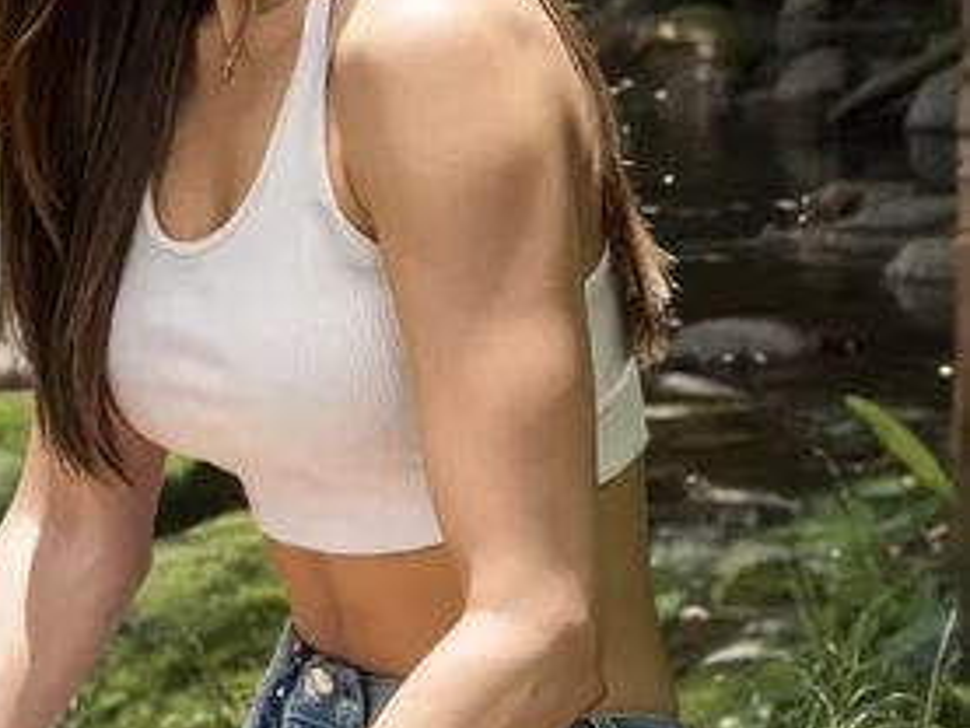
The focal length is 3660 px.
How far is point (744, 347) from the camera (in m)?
8.062
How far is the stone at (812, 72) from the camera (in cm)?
1202.3
